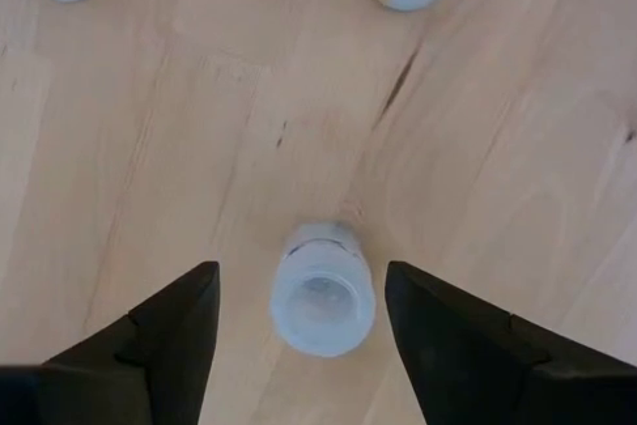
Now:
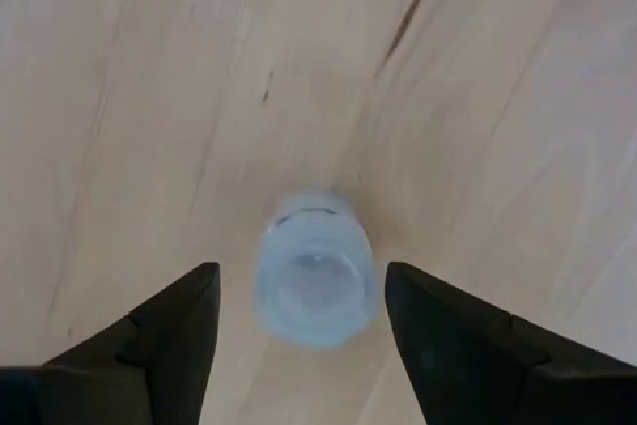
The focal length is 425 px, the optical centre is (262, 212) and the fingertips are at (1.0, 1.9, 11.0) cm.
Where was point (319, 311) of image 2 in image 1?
[326, 327]
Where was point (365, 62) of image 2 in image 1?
[364, 117]
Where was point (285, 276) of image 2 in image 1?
[298, 296]
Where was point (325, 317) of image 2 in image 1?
[330, 332]
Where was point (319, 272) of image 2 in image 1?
[326, 294]
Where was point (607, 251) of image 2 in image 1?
[585, 274]
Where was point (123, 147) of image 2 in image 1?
[156, 180]
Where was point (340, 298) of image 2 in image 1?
[343, 316]
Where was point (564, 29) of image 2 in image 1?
[538, 90]
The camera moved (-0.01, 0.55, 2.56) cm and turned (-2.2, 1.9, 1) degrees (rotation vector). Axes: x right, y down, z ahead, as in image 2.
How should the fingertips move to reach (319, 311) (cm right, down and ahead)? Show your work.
In image 1: (326, 327)
Lens distortion: small
Without the rotation = (326, 327) rotated by (2.2, -1.9, -1) degrees = (313, 308)
Parallax in x = 313 - 319 = -6 px, too small to triangulate
Depth: about 10.8 cm
Right of the camera = (x - centre x) * depth / focal length = (319 - 262) * 10.8 / 425 = 1.4 cm
Down from the camera = (y - centre y) * depth / focal length = (311 - 212) * 10.8 / 425 = 2.5 cm
From the fingertips = (right, down, depth) - fingertips = (1.4, 2.5, 10.8) - (1.0, 1.9, 11.0) = (0.4, 0.6, -0.2) cm
Would the fingertips close on that exact spot? yes
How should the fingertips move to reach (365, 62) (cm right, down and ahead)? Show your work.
In image 1: (364, 117)
Lens distortion: small
Without the rotation = (364, 117) rotated by (2.2, -1.9, -1) degrees = (348, 99)
Parallax in y = 99 - 62 = 37 px
Pixels from centre = 99 - 212 = -113 px
Depth = (focal length * move down - pixels from centre * move ahead) / parallax = (425 * 0.55 - (-113) * 2.56) / 37 = (233.75 - (-289.28)) / 37 = 523.03 / 37 = 14.1 cm
Right of the camera = (x - centre x) * depth / focal length = (365 - 262) * 14.1 / 425 = 3.4 cm
Down from the camera = (y - centre y) * depth / focal length = (62 - 212) * 14.1 / 425 = -5.0 cm
From the fingertips = (right, down, depth) - fingertips = (3.4, -5.0, 14.1) - (1.0, 1.9, 11.0) = (2.4, -6.9, 3.1) cm
Would the fingertips close on that exact spot? no
